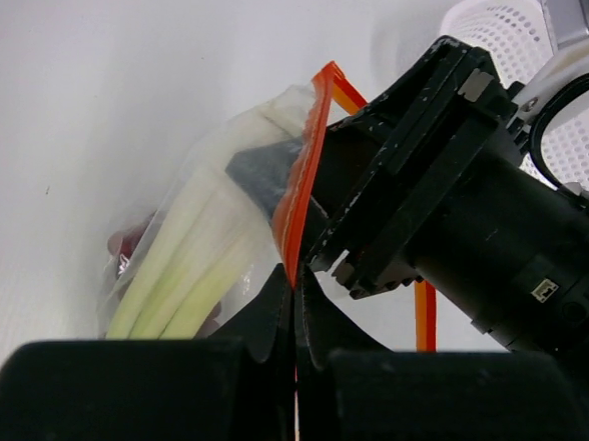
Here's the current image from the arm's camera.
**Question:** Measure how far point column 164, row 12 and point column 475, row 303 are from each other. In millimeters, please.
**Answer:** About 372 mm.

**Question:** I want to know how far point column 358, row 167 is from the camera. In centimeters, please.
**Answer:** I'd say 16.0 cm.

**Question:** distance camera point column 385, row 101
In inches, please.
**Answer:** I'd estimate 5.7 in.

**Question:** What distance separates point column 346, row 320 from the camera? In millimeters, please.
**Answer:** It's 92 mm away.

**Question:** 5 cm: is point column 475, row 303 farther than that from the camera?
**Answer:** Yes

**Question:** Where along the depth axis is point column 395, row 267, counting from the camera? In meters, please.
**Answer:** About 0.148 m.

